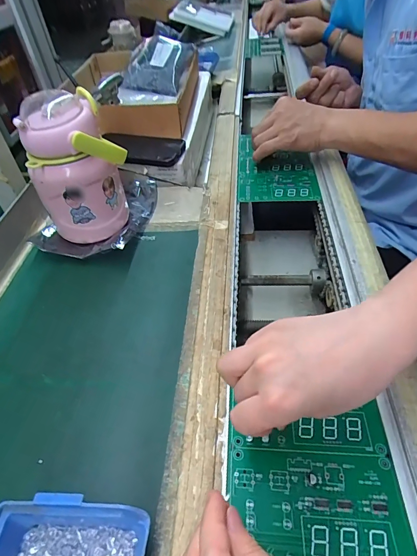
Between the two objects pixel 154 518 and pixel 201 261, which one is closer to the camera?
pixel 154 518

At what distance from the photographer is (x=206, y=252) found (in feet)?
1.402

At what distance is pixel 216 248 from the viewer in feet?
1.417

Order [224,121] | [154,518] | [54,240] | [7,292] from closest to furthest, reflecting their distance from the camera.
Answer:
[154,518], [7,292], [54,240], [224,121]

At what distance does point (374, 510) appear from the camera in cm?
24.3

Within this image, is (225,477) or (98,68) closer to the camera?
(225,477)

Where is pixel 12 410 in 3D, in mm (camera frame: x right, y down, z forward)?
(-176, 119, 306)

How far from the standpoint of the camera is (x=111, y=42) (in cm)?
102.9

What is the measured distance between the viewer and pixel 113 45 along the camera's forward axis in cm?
104.3

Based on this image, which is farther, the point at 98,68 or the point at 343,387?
the point at 98,68

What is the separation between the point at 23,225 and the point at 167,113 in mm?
279

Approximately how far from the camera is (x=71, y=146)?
368mm

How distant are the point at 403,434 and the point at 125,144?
1.717ft

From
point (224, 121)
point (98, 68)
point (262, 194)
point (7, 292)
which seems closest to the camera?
point (7, 292)

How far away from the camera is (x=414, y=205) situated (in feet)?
1.969

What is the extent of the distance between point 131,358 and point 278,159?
433mm

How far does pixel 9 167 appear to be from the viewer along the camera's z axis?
1.742 feet

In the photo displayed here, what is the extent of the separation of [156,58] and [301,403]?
0.778 meters

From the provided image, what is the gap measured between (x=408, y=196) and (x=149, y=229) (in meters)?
0.461

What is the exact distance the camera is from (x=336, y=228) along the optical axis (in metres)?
0.450

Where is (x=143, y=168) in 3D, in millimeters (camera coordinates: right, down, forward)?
(-101, -169, 527)

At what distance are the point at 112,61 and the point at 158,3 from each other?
0.738m

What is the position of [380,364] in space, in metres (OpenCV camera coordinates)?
(0.110, 0.056, 0.218)
